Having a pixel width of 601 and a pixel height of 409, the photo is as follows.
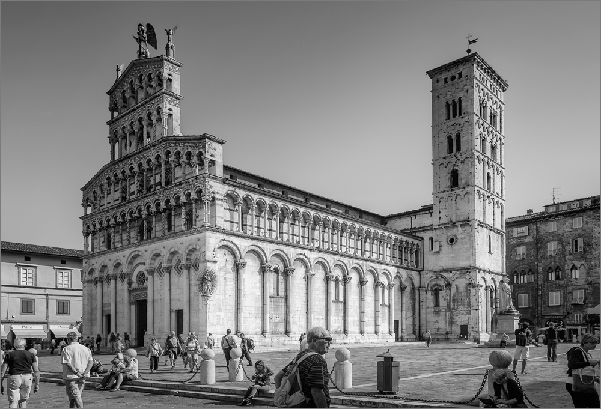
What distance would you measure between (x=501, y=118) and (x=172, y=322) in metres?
37.7

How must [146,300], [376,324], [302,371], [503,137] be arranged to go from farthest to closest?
1. [503,137]
2. [376,324]
3. [146,300]
4. [302,371]

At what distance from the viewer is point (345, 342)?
4412 cm

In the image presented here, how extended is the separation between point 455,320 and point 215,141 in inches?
1053

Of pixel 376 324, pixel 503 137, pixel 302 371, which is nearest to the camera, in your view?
pixel 302 371

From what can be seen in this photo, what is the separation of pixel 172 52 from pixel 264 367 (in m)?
30.1

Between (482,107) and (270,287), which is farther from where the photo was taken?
(482,107)

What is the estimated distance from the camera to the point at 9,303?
49.8m

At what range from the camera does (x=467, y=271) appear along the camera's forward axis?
51.1m

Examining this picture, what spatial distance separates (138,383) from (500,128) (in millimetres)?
47380

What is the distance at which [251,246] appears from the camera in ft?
124

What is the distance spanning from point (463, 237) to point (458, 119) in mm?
10341

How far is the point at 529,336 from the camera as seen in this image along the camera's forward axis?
2909cm

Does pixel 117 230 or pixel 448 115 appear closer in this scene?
pixel 117 230

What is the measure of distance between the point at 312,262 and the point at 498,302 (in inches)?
795

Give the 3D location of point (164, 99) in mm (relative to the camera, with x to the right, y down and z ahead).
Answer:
(-8555, -6610, 38938)

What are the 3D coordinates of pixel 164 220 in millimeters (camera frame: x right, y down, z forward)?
(-8246, 983, 37531)

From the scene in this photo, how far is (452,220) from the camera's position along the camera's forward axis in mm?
52969

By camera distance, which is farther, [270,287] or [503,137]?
[503,137]

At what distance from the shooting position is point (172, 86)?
3969 cm

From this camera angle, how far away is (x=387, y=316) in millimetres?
49969

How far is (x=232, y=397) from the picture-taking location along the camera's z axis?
15461 mm

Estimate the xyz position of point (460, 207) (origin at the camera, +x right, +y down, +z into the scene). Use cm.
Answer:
(1364, 26, 5275)
